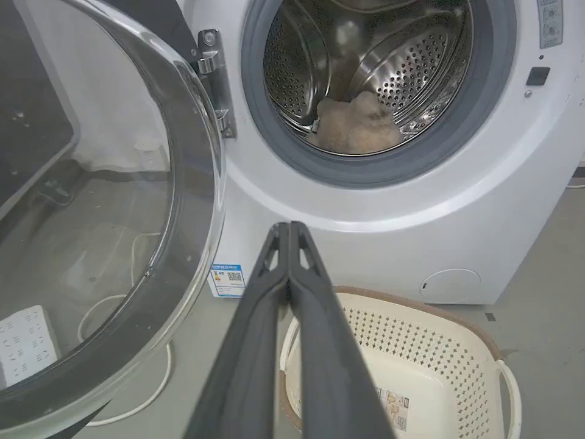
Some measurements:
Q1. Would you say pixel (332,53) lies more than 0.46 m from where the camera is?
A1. Yes

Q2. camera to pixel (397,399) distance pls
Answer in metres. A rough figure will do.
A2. 0.51 m

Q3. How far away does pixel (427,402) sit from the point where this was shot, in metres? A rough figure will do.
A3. 0.51 m

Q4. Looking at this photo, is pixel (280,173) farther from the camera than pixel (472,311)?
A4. No

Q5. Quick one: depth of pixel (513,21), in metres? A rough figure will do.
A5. 0.32 m

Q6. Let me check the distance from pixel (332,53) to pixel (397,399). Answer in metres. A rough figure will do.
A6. 0.73 m

